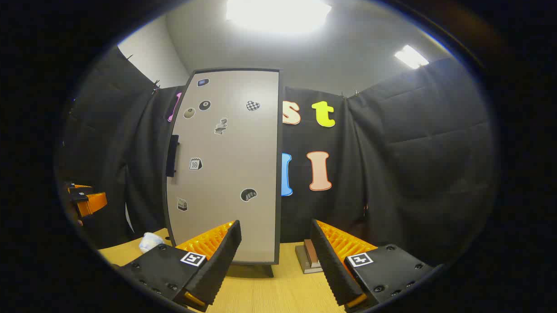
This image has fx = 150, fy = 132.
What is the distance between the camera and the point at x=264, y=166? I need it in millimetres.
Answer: 409 millimetres.
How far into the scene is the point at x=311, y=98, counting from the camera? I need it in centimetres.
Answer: 112.9 centimetres.
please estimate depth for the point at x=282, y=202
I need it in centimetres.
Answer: 100.1 centimetres.
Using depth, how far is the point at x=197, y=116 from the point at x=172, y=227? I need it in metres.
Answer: 0.434 metres.
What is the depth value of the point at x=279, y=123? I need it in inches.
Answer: 17.1 inches.
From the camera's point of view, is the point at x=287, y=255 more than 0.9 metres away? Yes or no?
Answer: No.
